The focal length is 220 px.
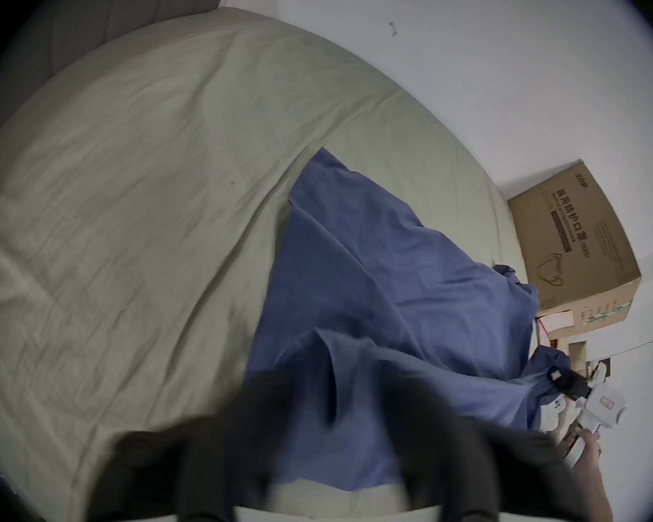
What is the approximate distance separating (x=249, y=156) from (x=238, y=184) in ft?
0.125

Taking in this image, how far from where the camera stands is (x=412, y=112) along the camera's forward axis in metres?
0.458

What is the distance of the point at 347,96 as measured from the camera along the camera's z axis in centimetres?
33.5

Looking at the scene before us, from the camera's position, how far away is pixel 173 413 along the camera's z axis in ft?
0.342

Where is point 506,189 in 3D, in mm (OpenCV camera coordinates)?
(863, -362, 818)

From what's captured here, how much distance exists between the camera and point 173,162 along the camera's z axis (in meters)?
0.163

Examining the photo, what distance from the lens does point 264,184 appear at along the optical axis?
0.197 metres

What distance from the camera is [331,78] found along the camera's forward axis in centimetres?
34.2

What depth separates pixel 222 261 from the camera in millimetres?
159

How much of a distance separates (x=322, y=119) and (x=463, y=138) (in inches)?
30.30

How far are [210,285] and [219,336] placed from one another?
0.037 meters

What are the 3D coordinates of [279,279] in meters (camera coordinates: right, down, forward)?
(-0.036, 0.014, 0.171)

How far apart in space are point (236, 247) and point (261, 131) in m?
0.144

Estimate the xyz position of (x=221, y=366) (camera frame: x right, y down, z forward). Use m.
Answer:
(-0.074, 0.072, 0.133)

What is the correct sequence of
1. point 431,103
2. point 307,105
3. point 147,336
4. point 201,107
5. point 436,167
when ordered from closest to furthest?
point 147,336, point 201,107, point 307,105, point 436,167, point 431,103

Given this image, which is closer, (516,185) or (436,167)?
(436,167)

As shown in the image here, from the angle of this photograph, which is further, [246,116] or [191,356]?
[246,116]

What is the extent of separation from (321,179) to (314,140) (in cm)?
6.9

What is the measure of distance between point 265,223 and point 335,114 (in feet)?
0.740

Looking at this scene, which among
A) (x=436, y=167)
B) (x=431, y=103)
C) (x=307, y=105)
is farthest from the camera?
(x=431, y=103)

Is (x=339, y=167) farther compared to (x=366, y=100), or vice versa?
(x=366, y=100)

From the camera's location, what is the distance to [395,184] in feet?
0.945

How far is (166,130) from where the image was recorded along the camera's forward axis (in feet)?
0.548
